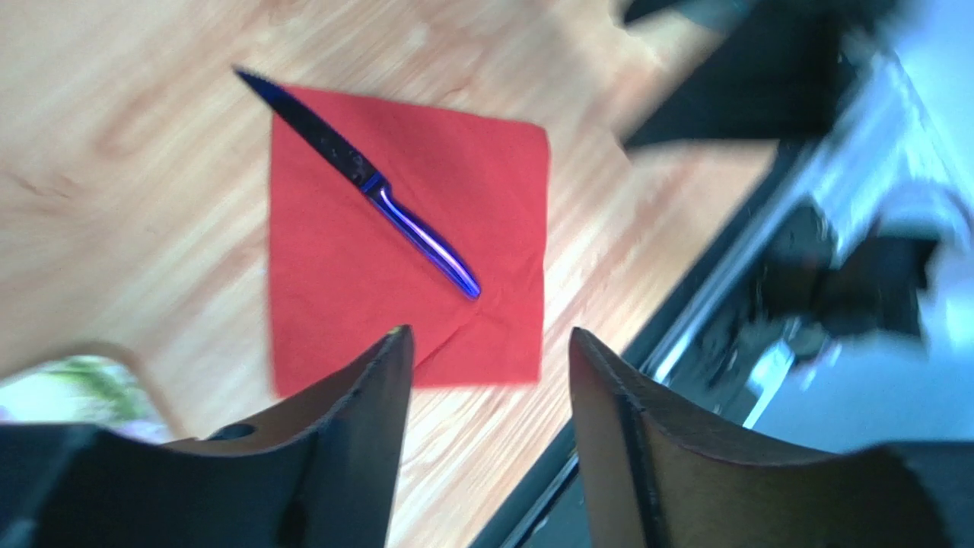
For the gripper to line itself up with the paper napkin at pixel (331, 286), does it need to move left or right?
left
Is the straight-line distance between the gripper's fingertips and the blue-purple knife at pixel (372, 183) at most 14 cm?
no
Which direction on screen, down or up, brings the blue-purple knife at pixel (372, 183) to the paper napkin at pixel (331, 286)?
down
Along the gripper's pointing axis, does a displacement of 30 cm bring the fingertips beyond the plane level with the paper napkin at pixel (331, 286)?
yes
